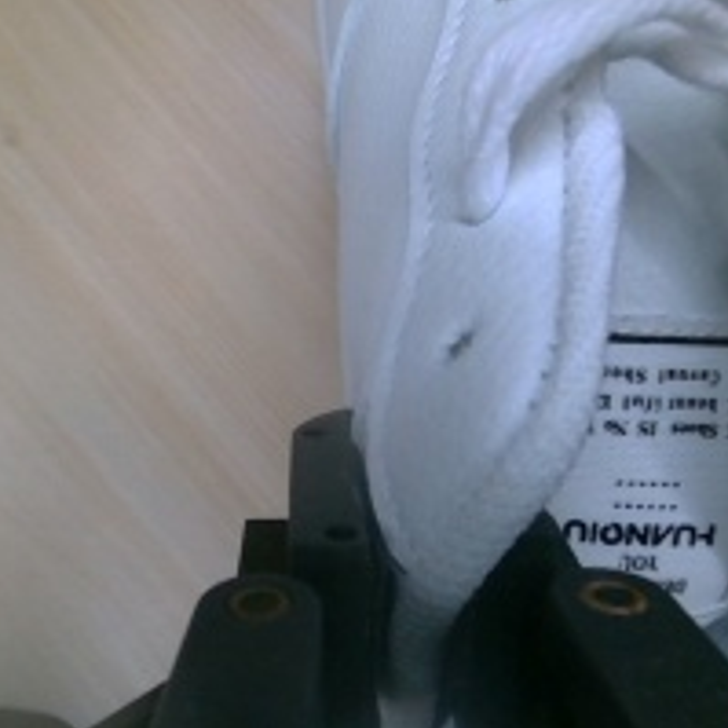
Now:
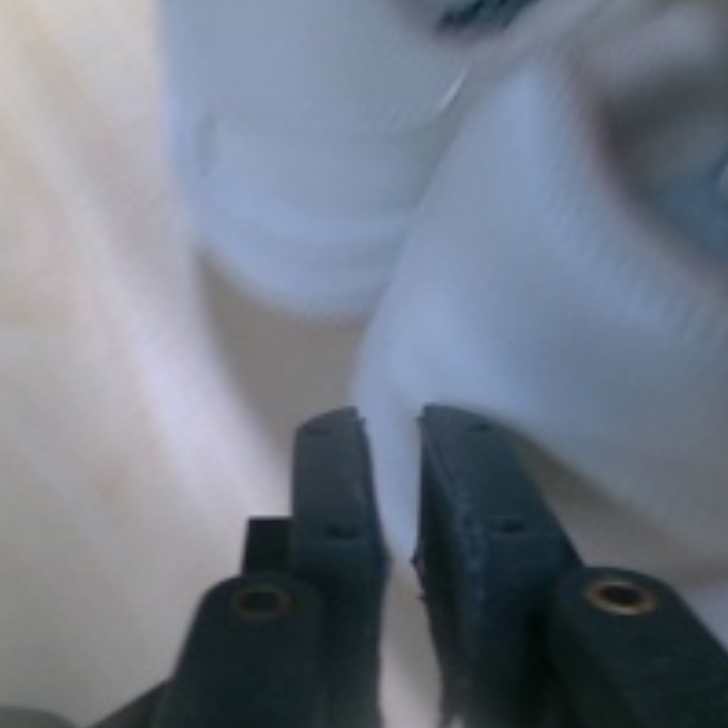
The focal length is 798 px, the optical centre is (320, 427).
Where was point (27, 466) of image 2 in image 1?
out of view
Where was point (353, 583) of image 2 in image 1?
on the gripper
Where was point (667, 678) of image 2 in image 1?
on the gripper
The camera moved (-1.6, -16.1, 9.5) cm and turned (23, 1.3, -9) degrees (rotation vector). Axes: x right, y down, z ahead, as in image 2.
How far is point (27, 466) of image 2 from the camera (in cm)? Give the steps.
Match in image 1: out of view, so can't triangulate
Estimated depth ≈ 20.2 cm
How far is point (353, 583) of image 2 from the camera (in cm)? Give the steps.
Match in image 1: it moves with the camera, so can't triangulate
Estimated depth ≈ 7.9 cm
